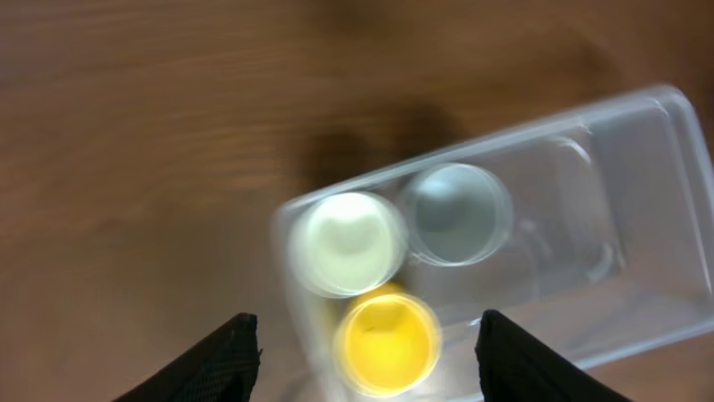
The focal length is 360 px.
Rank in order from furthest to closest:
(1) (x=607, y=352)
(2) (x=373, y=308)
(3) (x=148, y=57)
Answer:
(1) (x=607, y=352) > (3) (x=148, y=57) > (2) (x=373, y=308)

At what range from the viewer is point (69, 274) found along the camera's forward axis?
1.183 ft

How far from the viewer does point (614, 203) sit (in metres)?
0.38

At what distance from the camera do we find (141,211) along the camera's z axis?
360mm

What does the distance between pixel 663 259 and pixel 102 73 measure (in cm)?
60.7

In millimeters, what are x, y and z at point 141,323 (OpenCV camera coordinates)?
(-223, 124, 366)

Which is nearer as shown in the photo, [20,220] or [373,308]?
[373,308]

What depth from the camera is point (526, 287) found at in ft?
1.23

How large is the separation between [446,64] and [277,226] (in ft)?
0.77

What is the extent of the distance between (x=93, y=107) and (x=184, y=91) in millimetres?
92

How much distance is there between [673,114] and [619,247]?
14.9 centimetres

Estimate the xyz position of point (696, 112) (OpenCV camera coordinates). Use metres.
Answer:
(0.352, -0.094, 0.375)

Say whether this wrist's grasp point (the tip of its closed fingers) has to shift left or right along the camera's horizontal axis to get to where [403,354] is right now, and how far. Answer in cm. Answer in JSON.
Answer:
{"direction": "right", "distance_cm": 3.7}

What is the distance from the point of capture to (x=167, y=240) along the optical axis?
36.3 cm

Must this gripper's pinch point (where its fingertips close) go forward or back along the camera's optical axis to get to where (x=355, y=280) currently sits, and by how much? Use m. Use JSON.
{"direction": "forward", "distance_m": 0.188}

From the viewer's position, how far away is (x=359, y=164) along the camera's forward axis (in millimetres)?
365

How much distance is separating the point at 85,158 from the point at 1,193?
0.09 metres

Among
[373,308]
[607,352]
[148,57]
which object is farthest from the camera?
[607,352]

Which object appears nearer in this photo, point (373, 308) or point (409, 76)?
point (373, 308)

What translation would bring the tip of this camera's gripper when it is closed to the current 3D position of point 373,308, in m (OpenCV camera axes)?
(0.012, 0.054, 0.201)

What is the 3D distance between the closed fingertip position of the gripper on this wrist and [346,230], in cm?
18.7

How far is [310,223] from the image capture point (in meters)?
0.28

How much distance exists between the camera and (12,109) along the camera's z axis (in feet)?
1.15

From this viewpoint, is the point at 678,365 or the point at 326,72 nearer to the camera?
the point at 326,72

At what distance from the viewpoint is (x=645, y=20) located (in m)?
0.37

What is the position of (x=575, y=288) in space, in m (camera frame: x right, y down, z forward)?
(0.226, 0.091, 0.378)

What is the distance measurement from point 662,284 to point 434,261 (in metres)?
0.25
